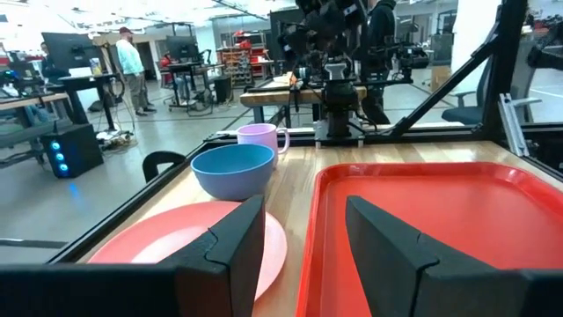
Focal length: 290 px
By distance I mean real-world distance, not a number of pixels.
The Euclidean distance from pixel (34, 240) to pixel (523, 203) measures two hundred sixty-six centimetres.
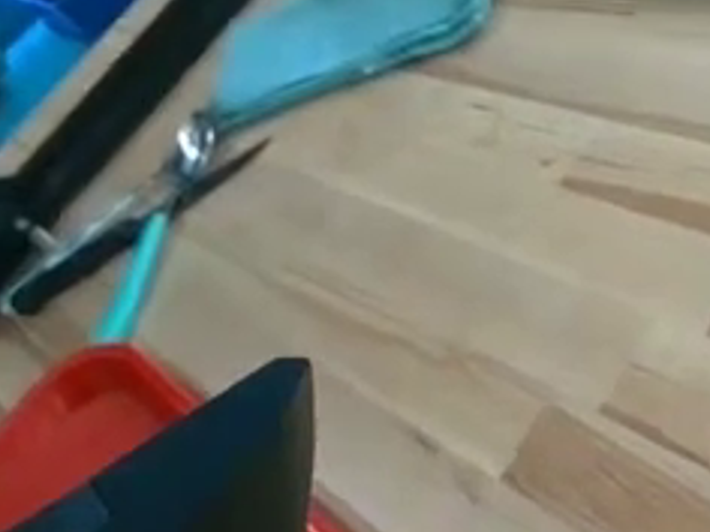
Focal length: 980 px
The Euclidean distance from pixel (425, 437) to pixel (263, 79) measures thirty-four centimetres.
